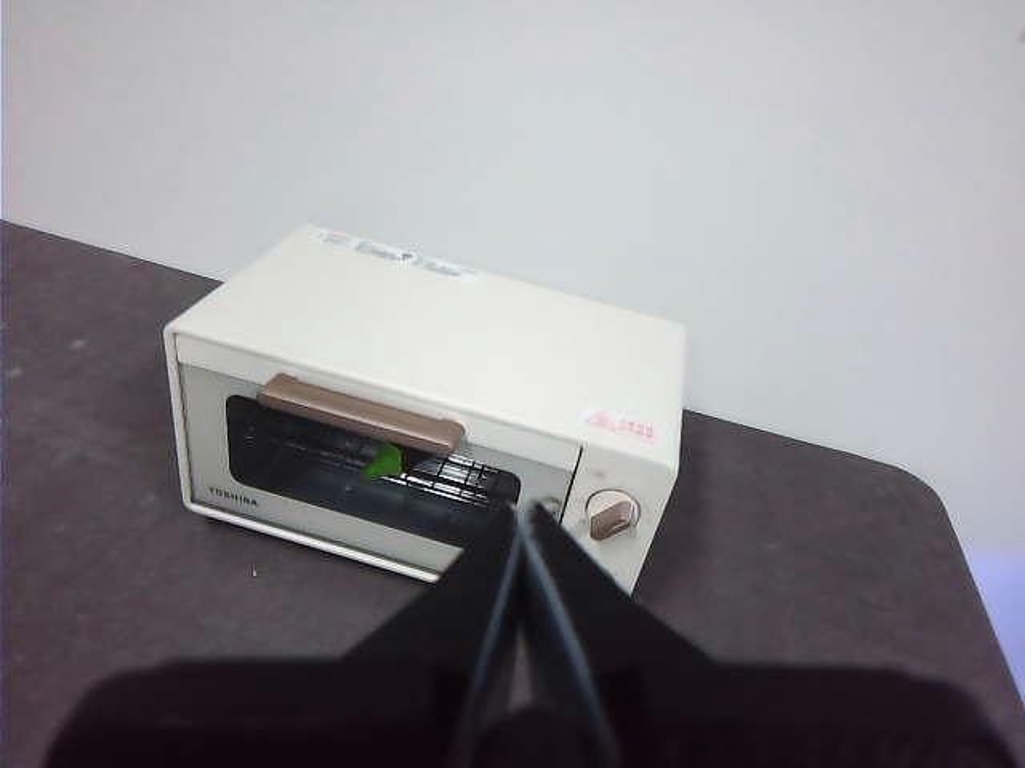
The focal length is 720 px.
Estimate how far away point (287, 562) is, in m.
0.588
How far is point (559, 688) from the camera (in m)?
0.092
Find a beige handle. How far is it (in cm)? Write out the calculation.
Position in the image: (436, 436)
Edges: (263, 388), (457, 441)
Span in pixels = √((457 − 263)² + (441 − 388)²) = 201 px
Physical span ≈ 13.0 cm
Distance = focal length × physical span / span in pixels = 720 × 13.0 / 201 = 46.6 cm
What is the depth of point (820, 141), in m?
0.697
